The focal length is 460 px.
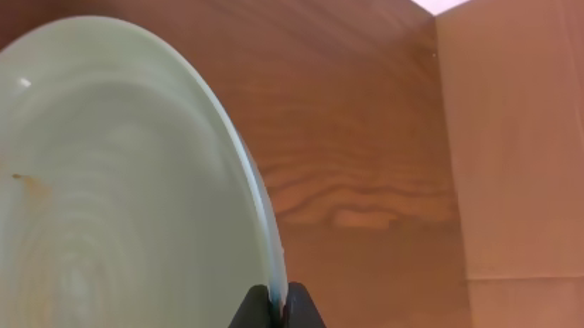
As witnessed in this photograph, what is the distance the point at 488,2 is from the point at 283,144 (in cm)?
46.0

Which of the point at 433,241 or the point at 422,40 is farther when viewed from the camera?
the point at 422,40

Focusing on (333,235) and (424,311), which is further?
(424,311)

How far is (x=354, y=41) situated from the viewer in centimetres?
57.1

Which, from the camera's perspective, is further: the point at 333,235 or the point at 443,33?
the point at 443,33

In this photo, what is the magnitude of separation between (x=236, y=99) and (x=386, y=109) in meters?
0.249

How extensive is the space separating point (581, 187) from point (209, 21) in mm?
495

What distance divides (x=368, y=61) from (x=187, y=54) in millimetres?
275

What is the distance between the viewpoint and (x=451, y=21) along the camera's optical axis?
0.737 meters

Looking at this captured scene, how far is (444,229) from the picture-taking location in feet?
2.083

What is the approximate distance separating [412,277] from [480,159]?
0.229 meters

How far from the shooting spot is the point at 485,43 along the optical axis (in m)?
0.694

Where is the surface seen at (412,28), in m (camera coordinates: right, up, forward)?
(0.179, 0.202, 0.691)

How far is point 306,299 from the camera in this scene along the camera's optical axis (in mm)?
86

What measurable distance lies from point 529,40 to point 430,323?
0.411 metres

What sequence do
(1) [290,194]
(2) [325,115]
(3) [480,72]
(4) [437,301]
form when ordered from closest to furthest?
(1) [290,194], (2) [325,115], (4) [437,301], (3) [480,72]

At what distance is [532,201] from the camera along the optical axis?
0.622m

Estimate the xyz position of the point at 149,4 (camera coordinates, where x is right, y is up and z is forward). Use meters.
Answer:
(-0.117, 0.130, 0.366)

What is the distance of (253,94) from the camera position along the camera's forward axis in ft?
1.408

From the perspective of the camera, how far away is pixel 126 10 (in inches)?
13.77

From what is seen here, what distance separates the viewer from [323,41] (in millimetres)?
524

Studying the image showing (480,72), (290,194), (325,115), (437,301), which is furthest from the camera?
(480,72)

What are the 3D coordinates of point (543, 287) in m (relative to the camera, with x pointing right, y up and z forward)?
(0.320, -0.158, 0.598)
